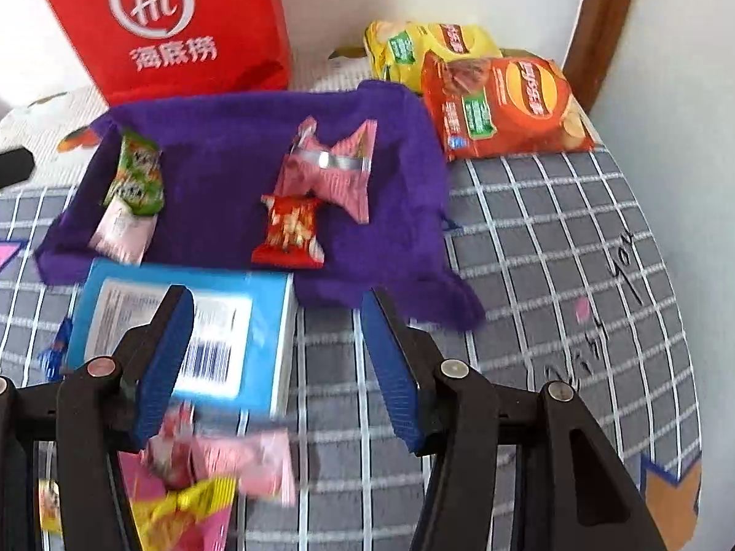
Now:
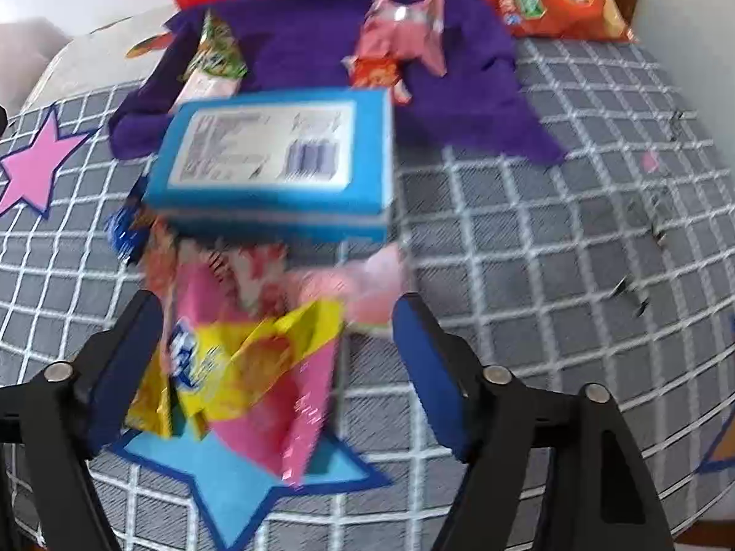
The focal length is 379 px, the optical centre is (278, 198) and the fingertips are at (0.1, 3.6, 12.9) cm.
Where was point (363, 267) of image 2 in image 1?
[259, 441]
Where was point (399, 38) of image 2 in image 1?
[321, 184]
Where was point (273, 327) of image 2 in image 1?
[176, 502]
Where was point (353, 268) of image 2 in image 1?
[250, 442]
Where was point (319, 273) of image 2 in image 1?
[221, 441]
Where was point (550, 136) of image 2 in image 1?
[471, 299]
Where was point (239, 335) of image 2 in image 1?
[147, 511]
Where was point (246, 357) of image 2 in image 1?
[154, 528]
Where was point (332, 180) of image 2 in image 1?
[224, 385]
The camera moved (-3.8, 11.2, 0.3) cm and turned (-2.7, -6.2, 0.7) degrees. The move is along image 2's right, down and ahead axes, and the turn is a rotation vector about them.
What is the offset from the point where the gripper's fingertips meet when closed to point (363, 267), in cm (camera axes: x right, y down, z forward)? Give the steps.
In image 1: (259, 441)
Lens distortion: too large to triangulate
Depth by eye ≈ 21.6 cm
Right of the camera ≈ 5.0 cm
Down from the camera ≈ 4.1 cm
Offset = (right, down, depth) - fingertips = (5.0, 4.1, 21.6) - (0.1, 3.6, 12.9) = (4.9, 0.5, 8.7) cm
Would closing now pinch that exact spot? no
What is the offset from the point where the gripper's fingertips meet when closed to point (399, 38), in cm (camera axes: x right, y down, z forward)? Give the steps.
In image 1: (321, 184)
Lens distortion: too large to triangulate
Depth by eye ≈ 29.5 cm
Right of the camera ≈ 10.4 cm
Down from the camera ≈ -13.8 cm
Offset = (right, down, depth) - fingertips = (10.4, -13.8, 29.5) - (0.1, 3.6, 12.9) = (10.3, -17.4, 16.6) cm
Would closing now pinch that exact spot? no
